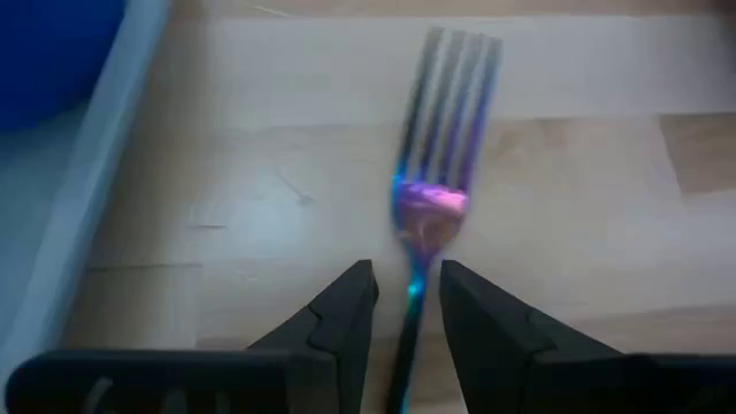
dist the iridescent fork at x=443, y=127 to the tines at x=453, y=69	23 millimetres
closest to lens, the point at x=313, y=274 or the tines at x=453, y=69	the point at x=313, y=274
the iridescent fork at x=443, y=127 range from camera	123 millimetres
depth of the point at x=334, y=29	131 millimetres
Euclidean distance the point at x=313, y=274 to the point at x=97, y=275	61 millimetres
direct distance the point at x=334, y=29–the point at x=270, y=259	83 millimetres
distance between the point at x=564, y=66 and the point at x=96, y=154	150 millimetres
